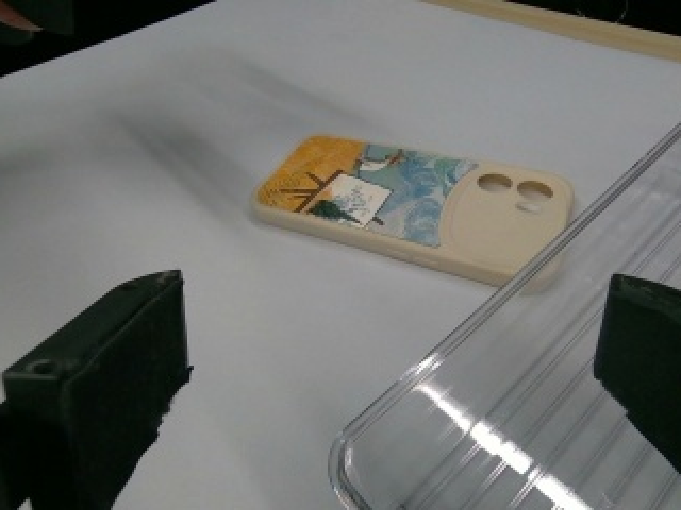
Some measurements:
Which one is farther, camera-wise: the surface at (464, 396) or the surface at (254, 145)? The surface at (254, 145).
Which one is less deep in the scene, the surface at (230, 26) or the surface at (35, 251)? The surface at (35, 251).
Let me know the depth of the surface at (207, 24). No need to be exact. 525 millimetres.
Give the depth of the surface at (124, 28) relative to the camera. No need to be exact. 576 millimetres.
What's the distance to the surface at (90, 321) from the camera position? No need to be exact. 64 millimetres.
